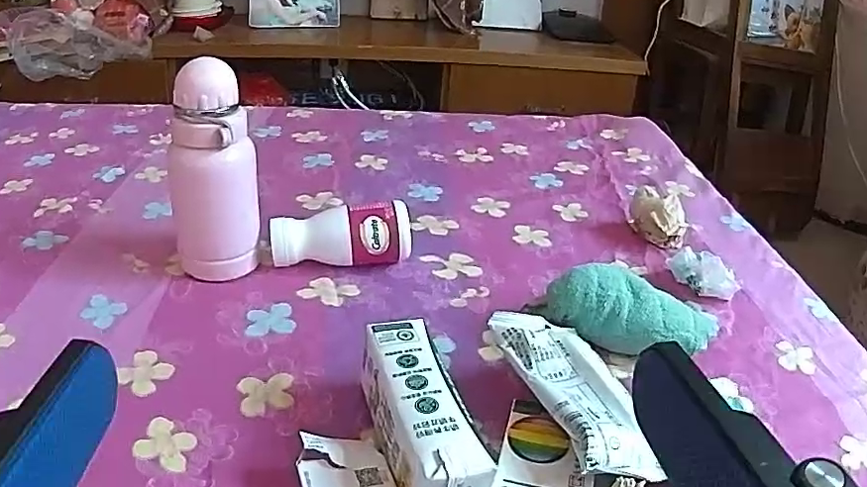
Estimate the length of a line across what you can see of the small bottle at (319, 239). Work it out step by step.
Physical span ≈ 11.0 cm
Endpoints: (270, 245), (410, 230)
Span in pixels = √((410 − 270)² + (245 − 230)²) = 141 px
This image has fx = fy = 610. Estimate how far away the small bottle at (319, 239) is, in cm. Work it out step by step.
Depth = focal length × physical span ÷ span in pixels = 610 × 11.0 ÷ 141 = 47.6 cm
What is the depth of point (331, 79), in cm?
157.7
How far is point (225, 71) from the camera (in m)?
0.424
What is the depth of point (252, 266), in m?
0.471
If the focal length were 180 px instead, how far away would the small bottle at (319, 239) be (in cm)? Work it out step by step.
Depth = focal length × physical span ÷ span in pixels = 180 × 11.0 ÷ 141 = 14.0 cm
